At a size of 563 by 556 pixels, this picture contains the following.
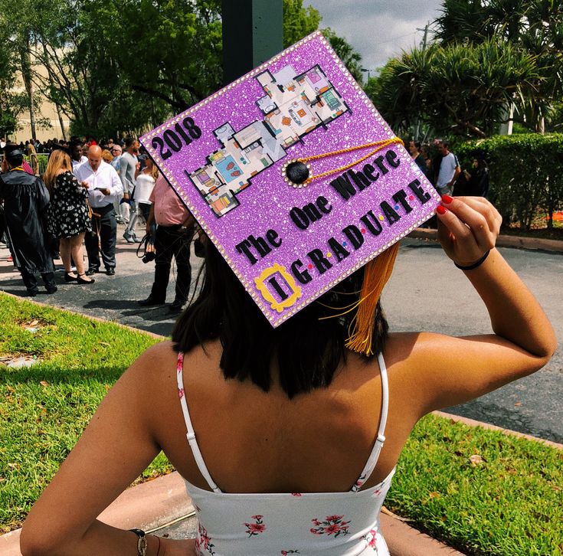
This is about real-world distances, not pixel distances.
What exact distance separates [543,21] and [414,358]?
18174mm

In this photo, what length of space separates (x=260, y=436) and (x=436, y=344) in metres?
0.38

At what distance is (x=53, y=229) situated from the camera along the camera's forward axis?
7.61m

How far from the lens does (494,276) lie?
3.73 ft

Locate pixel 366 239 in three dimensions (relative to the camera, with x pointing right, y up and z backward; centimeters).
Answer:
(16, 7, -109)

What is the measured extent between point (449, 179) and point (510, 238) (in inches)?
78.1

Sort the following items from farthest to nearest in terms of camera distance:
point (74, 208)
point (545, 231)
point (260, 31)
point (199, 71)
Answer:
point (199, 71)
point (545, 231)
point (74, 208)
point (260, 31)

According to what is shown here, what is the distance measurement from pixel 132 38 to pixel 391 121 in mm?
20651

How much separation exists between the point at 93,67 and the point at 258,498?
133 feet

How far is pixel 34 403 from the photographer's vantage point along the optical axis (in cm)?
393

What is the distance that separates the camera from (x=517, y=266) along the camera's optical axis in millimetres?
8727

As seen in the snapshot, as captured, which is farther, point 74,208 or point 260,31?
point 74,208

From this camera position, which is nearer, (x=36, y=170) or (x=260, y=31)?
(x=260, y=31)

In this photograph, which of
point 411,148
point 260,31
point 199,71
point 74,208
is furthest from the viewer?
point 199,71

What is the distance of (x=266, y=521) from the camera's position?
3.88ft

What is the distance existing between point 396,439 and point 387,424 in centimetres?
5

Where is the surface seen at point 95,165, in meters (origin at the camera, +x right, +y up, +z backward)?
(-2.60, 1.58, -8.17)

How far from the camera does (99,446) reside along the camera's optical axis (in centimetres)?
107

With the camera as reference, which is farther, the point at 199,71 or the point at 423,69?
the point at 199,71

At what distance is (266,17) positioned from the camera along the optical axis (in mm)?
2709

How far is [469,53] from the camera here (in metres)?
13.9

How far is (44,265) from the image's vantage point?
7535 millimetres

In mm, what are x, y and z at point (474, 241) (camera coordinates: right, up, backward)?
(357, 67, -1084)
